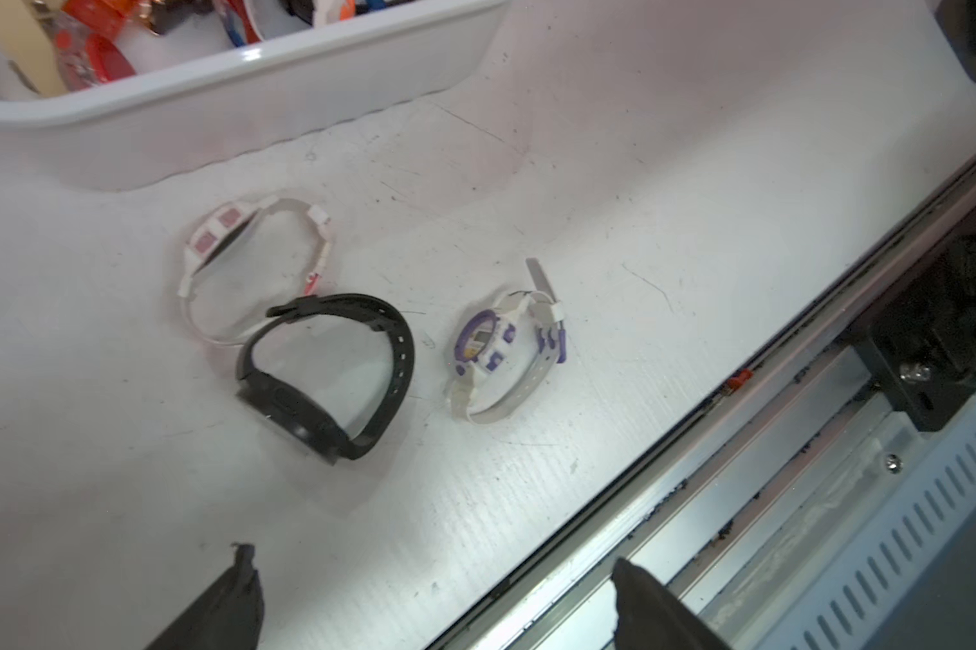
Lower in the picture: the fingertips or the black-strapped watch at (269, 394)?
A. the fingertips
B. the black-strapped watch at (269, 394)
A
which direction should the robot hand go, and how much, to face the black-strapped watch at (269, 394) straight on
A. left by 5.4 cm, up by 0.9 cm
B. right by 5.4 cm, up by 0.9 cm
A
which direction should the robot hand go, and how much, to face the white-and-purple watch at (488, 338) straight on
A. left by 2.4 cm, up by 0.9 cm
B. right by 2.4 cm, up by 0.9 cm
B
